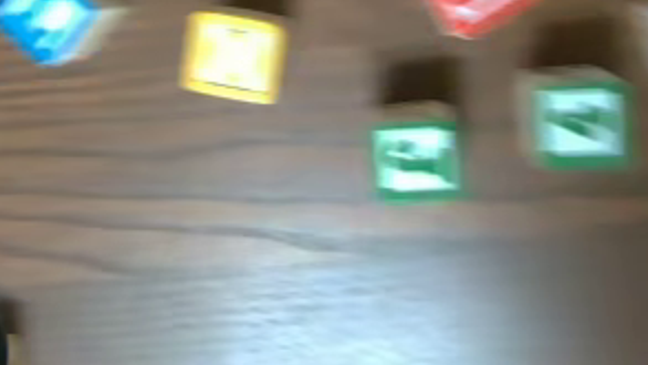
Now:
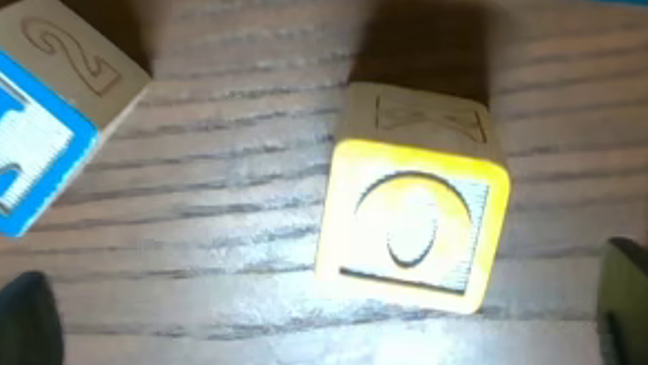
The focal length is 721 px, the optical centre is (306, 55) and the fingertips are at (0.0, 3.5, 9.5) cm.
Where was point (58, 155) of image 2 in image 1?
[80, 21]
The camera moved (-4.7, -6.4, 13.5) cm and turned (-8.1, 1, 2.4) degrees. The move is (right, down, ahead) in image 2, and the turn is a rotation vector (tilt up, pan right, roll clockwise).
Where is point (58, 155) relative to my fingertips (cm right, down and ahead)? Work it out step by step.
In image 1: (80, 21)
Lens distortion: small
Without the rotation = (80, 21) rotated by (8.1, -1, -2.4) degrees = (59, -73)
Shift in y = -73 - 155 = -228 px
Pixels from centre = -73 - 55 = -128 px
Depth = (focal length · move down - pixels from centre · move ahead) / shift = (721 · (-6.4) - (-128) · 13.5) / (-228) = (-4614.4 - (-1728)) / (-228) = -2886.4 / (-228) = 12.7 cm
Right of the camera = (x - centre x) · depth / focal length = (58 - 306) · 12.7 / 721 = -4.4 cm
Down from the camera = (y - centre y) · depth / focal length = (155 - 55) · 12.7 / 721 = 1.8 cm
From the fingertips = (right, down, depth) - fingertips = (-4.4, 1.8, 12.7) - (0.0, 3.5, 9.5) = (-4.4, -1.7, 3.2) cm
Between the fingers? no
